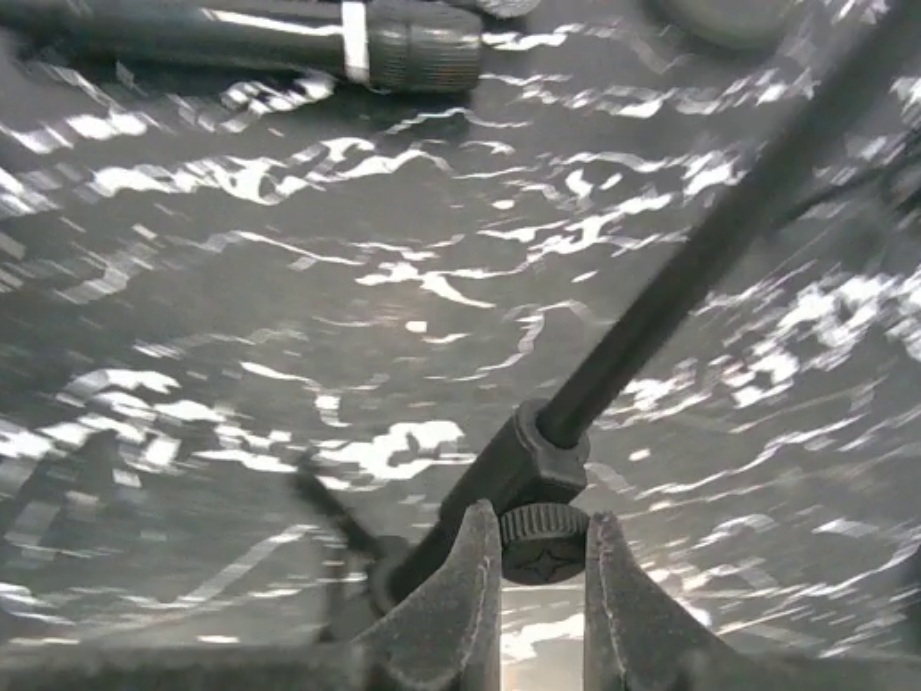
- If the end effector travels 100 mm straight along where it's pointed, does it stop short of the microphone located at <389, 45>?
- yes
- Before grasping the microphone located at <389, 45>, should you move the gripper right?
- no
